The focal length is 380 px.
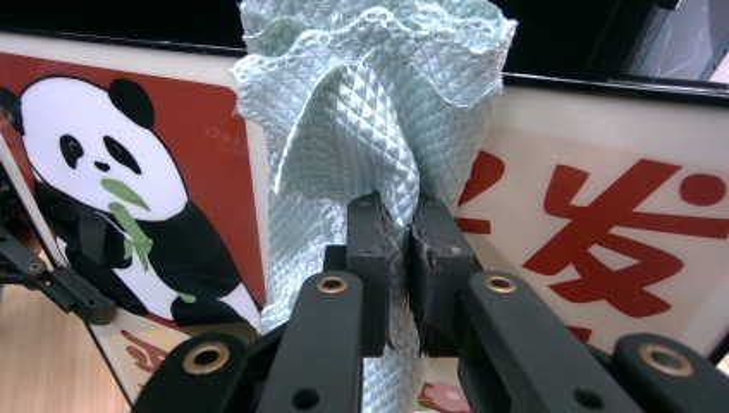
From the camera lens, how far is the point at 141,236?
174 mm

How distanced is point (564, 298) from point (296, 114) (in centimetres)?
9.3

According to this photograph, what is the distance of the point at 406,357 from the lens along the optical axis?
94 mm

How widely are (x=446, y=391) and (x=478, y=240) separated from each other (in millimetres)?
76

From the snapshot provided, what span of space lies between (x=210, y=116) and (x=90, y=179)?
86 millimetres

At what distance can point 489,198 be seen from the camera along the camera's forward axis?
104 millimetres

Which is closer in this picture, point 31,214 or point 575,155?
point 575,155

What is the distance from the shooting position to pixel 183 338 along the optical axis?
0.21 metres

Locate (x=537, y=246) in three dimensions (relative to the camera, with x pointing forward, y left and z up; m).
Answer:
(0.106, -0.050, -0.012)

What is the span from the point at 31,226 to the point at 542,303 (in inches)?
10.21

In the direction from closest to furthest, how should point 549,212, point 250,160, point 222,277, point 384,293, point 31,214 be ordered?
point 384,293
point 549,212
point 250,160
point 222,277
point 31,214

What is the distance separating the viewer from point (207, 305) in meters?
0.18

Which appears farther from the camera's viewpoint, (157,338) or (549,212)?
(157,338)

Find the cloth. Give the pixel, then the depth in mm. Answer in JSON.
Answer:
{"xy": [370, 129], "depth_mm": 84}

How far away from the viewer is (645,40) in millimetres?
1105

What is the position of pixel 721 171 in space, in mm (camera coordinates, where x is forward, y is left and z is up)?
(82, -79, 8)

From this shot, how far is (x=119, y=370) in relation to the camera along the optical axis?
265 millimetres

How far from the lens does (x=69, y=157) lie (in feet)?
0.54
